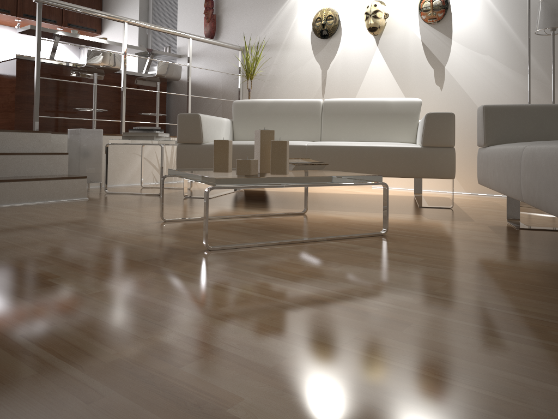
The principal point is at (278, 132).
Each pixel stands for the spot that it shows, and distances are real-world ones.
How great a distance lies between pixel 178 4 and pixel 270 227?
475 cm

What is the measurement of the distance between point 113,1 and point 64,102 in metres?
2.62

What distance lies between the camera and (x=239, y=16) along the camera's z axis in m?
5.50

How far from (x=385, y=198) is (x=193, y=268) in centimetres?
92

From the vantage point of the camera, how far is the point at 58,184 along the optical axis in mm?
2994

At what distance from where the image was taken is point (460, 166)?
3896mm

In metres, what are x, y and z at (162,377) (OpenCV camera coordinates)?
(-0.18, 0.38, 0.74)

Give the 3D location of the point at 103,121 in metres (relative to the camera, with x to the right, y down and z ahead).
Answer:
(-2.01, -0.13, 5.46)

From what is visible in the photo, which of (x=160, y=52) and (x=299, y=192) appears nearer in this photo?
(x=299, y=192)

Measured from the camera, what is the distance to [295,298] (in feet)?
3.74

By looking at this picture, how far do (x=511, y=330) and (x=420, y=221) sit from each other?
1429mm

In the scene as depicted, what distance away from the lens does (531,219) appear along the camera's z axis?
2493mm

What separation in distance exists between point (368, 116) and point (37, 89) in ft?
8.27

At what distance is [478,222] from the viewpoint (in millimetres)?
2359

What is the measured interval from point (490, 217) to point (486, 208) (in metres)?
0.43

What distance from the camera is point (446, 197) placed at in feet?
11.7

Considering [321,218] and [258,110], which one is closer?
[321,218]

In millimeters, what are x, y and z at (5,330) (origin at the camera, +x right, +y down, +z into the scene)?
(-529, 381, 923)

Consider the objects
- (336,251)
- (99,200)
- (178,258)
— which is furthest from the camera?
(99,200)

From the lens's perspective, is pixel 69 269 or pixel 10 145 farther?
pixel 10 145

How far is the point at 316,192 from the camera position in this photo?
3.84 meters

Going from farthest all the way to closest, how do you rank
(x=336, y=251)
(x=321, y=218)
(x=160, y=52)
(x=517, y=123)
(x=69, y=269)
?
1. (x=160, y=52)
2. (x=321, y=218)
3. (x=517, y=123)
4. (x=336, y=251)
5. (x=69, y=269)

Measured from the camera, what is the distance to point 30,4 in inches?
255
